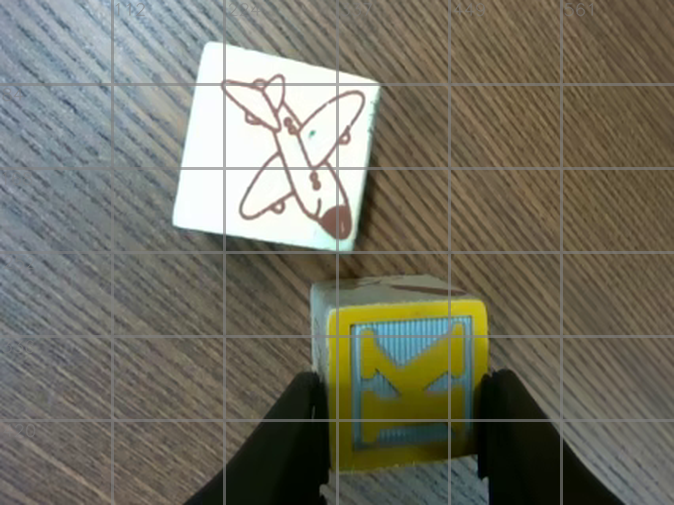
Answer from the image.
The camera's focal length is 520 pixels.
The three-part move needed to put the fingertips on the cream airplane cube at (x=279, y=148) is 20 millimeters left, 46 millimeters up and 10 millimeters forward.
